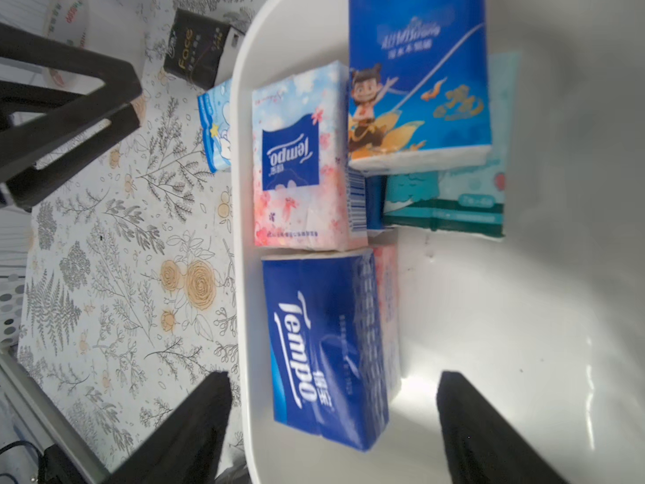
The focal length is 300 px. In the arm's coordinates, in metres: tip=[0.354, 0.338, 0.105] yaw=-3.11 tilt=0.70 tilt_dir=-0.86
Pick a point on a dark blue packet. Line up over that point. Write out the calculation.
Dark blue packet: pixel (322, 349)
Spot straight below the gripper: (375, 350)
Offset right in the image ≈ -0.017 m
Offset up in the image ≈ 0.002 m
Image right, in the arm's axes = (cos(yaw), sin(yaw)) = (cos(-3.11), sin(-3.11)) = (-1.000, -0.032)
Image up, in the arm's axes = (-sin(yaw), cos(yaw)) = (0.032, -1.000)
Move = offset right × image right + offset up × image up = -0.017 × (-1.000, -0.032) + 0.002 × (0.032, -1.000) = (0.017, -0.001) m
Goal = tip + move = (0.354, 0.338) + (0.017, -0.001) = (0.371, 0.337) m
Distance to move = √(0.017² + (-0.001)²) = 0.017 m
Lined up before moving (within 0.02 m)? 0.017 < 0.02, so yes
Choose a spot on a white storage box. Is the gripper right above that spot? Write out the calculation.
White storage box: pixel (579, 275)
Spot straight below the gripper: (375, 350)
Offset right in the image ≈ 0.079 m
Offset up in the image ≈ 0.030 m
Image right, in the arm's axes = (cos(yaw), sin(yaw)) = (cos(-3.11), sin(-3.11)) = (-1.000, -0.032)
Image up, in the arm's axes = (-sin(yaw), cos(yaw)) = (0.032, -1.000)
Move = offset right × image right + offset up × image up = 0.079 × (-1.000, -0.032) + 0.030 × (0.032, -1.000) = (-0.078, -0.033) m
Goal = tip + move = (0.354, 0.338) + (-0.078, -0.033) = (0.276, 0.305) m
Distance to move = √((-0.078)² + (-0.033)²) = 0.085 m
Lined up (within 0.02 m)? 0.085 ≥ 0.02, so no
